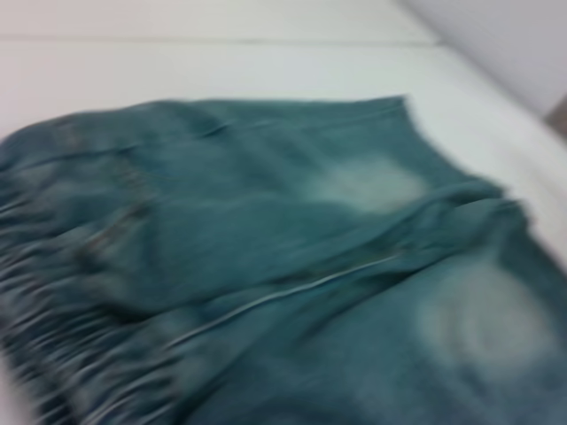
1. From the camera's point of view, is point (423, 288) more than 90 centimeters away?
nope
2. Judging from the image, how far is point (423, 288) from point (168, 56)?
~29.1 centimeters
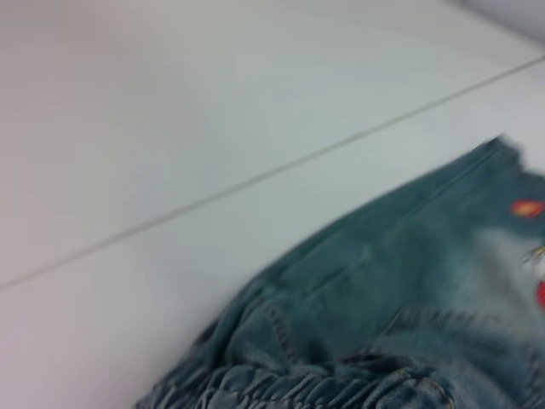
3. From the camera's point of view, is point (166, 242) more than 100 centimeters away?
nope
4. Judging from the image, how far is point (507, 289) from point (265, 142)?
~26.1 centimeters
